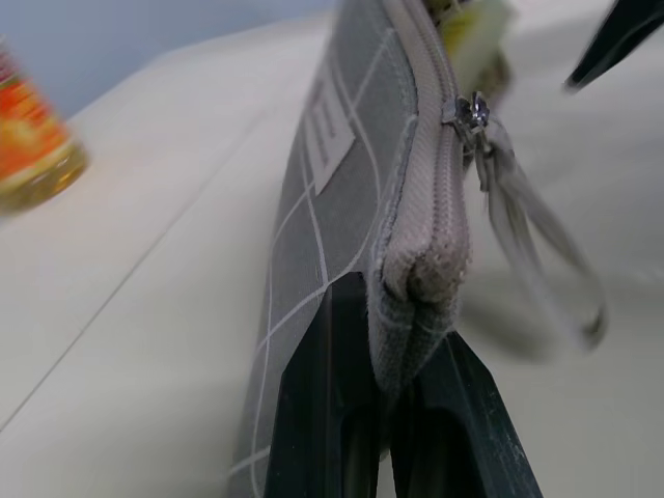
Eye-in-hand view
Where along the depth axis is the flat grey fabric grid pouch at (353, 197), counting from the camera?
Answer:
12 cm
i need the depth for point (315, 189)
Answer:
14 cm
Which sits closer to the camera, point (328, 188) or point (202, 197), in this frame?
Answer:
point (328, 188)
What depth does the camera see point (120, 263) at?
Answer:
28 cm
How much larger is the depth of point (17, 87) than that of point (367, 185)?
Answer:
27 cm
